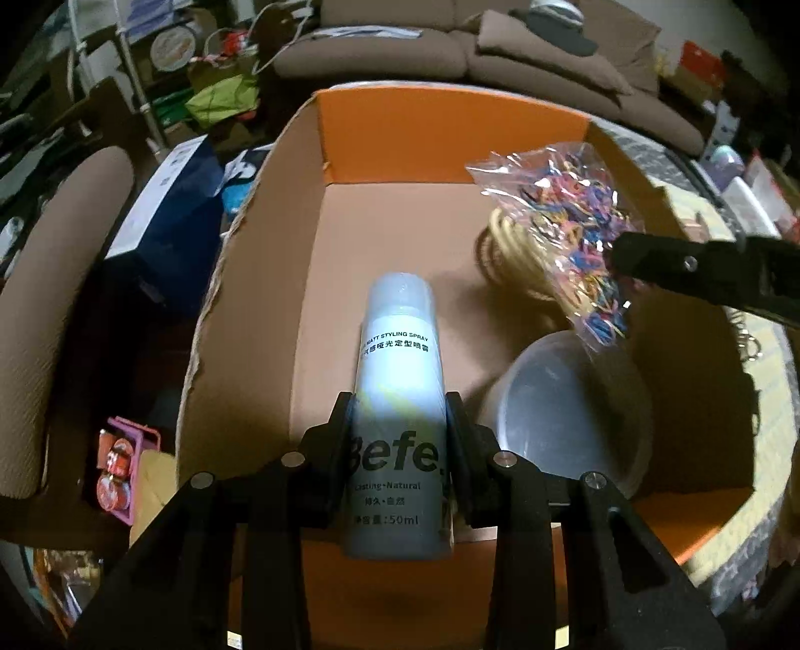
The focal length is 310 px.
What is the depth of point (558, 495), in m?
0.07
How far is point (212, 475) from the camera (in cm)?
6.6
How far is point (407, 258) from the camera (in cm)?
21.6
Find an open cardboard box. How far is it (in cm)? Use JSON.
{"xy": [320, 250], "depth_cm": 21.8}
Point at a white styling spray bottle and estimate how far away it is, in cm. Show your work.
Location: (398, 380)
Edge pixels: (351, 419), (446, 414)
Size in the image = sqrt((446 - 351)**2 + (419 - 414)**2) = 95 px
Actual size ~ 3.3 cm
Depth = focal length * actual size / size in the image = 310 * 3.3 / 95 = 10.8 cm
